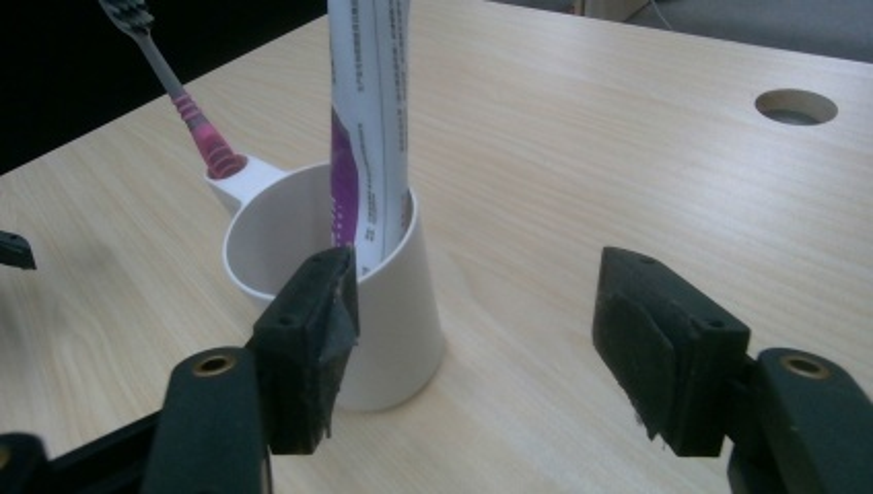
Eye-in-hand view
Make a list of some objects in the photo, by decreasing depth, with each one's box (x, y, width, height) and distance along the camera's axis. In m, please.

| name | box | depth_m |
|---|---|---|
| white plastic cup | [208, 156, 237, 256] | 0.196 |
| white toothpaste tube | [327, 0, 83, 276] | 0.146 |

